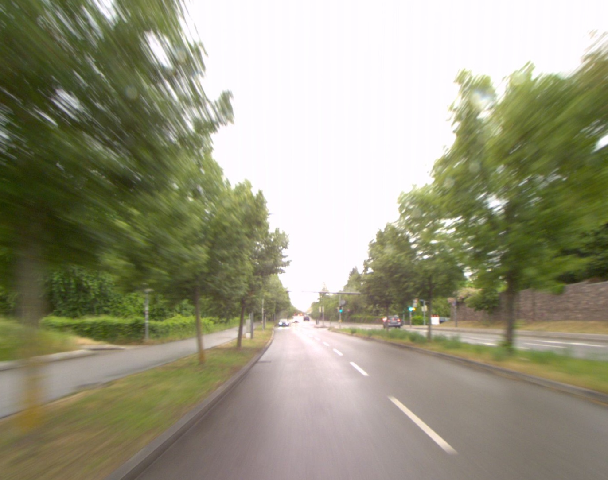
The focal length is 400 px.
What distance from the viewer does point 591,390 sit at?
691cm

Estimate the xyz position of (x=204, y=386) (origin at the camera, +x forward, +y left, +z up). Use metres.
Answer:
(8.94, 2.31, -3.41)

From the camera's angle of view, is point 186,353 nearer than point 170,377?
No

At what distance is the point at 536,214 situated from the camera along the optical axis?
440 inches

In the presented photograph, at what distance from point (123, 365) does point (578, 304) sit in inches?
1210

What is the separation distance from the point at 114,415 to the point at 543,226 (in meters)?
11.4

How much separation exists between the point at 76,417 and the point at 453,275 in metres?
16.4

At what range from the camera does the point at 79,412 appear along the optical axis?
641 centimetres

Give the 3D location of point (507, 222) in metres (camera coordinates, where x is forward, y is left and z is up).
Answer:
(12.76, -6.30, 0.47)

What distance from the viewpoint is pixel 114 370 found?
11558mm

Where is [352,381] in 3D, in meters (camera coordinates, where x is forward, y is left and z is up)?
(9.71, -1.22, -3.58)

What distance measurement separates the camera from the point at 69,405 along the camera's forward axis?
6.93 meters

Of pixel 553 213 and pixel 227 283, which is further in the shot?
pixel 227 283

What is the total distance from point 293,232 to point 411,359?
341 inches

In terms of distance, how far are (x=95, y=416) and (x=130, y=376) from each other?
441 cm

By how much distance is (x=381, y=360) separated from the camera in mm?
14187

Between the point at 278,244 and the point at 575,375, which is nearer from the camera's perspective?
the point at 575,375

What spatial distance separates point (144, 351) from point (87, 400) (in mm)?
10832

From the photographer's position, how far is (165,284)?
1005 cm

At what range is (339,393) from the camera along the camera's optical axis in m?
8.30

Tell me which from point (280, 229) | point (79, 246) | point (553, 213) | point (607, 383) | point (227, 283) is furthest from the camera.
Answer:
point (280, 229)

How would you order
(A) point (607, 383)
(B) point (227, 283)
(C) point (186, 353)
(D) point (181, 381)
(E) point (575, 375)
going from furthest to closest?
(C) point (186, 353)
(B) point (227, 283)
(D) point (181, 381)
(E) point (575, 375)
(A) point (607, 383)

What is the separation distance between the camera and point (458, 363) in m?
12.2
